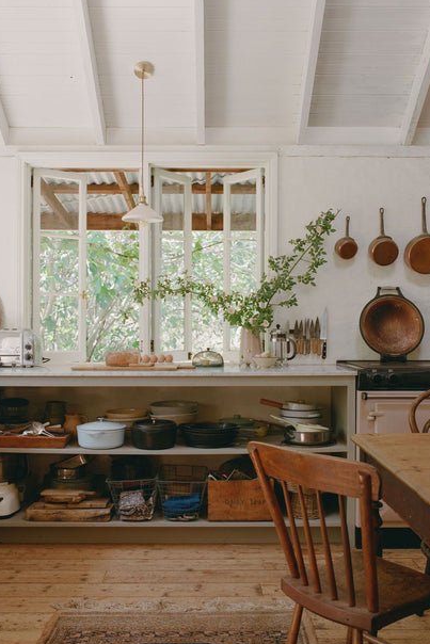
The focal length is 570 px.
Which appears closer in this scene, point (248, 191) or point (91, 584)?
point (91, 584)

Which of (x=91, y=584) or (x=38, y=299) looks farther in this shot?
(x=38, y=299)

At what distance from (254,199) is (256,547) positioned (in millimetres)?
2380

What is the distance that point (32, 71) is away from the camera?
12.4ft

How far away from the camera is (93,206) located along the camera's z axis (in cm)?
695

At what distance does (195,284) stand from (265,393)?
927 mm

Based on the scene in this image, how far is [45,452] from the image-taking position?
3372mm

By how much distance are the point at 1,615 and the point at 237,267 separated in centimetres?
259

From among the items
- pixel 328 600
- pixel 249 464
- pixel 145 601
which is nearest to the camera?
pixel 328 600

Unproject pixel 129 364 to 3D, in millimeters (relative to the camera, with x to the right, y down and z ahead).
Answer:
(-551, 272, 3649)

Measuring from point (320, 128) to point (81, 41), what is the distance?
1684 mm

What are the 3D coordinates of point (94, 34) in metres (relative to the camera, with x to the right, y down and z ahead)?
(-0.76, -1.81, 3.56)

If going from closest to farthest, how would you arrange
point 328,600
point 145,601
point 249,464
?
point 328,600
point 145,601
point 249,464

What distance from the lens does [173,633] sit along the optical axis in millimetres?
2377

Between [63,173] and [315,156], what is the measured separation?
1.82 meters

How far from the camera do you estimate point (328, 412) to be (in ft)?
13.1

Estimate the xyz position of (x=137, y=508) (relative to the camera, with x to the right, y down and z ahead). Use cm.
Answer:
(-47, 112, 340)

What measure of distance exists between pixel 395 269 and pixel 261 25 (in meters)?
1.83

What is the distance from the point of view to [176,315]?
415cm

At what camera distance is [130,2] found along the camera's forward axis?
343 cm

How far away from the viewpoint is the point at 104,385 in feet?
11.0

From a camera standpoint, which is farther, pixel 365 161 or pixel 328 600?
pixel 365 161

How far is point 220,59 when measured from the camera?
3670 millimetres
